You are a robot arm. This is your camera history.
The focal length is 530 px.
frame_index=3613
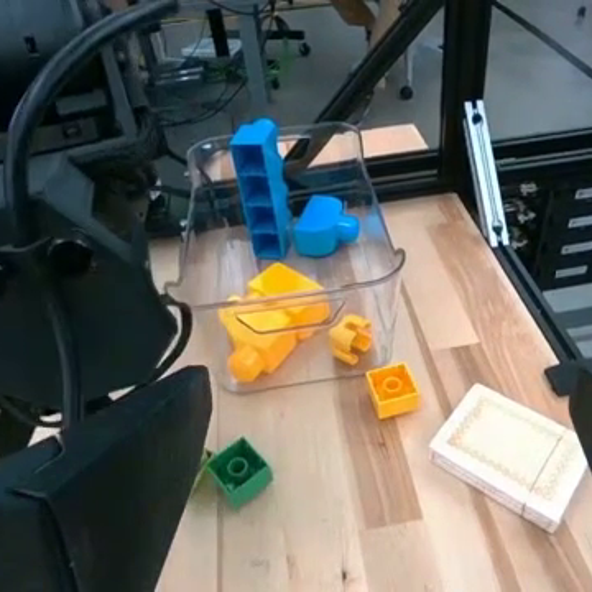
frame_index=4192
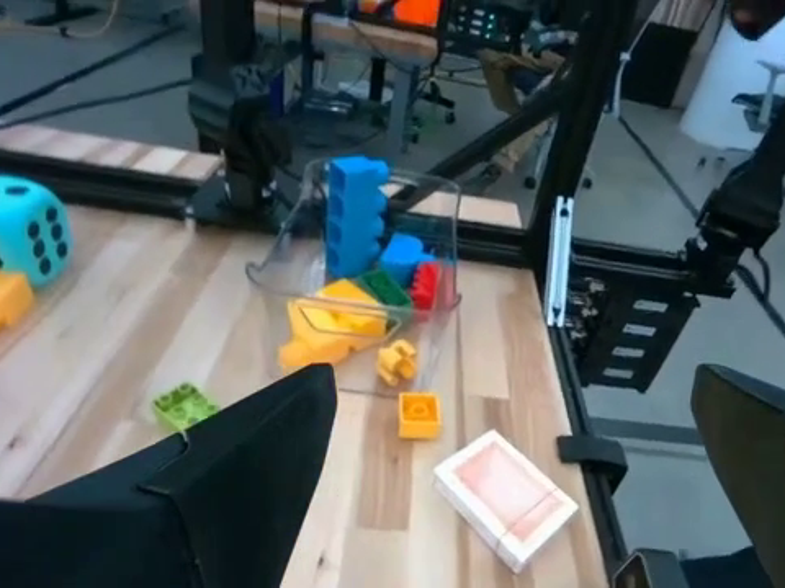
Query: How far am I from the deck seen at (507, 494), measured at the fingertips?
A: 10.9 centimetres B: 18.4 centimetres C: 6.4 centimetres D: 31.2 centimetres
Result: D
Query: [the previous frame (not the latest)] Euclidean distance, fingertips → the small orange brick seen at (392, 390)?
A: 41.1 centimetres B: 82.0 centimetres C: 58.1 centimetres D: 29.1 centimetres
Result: D
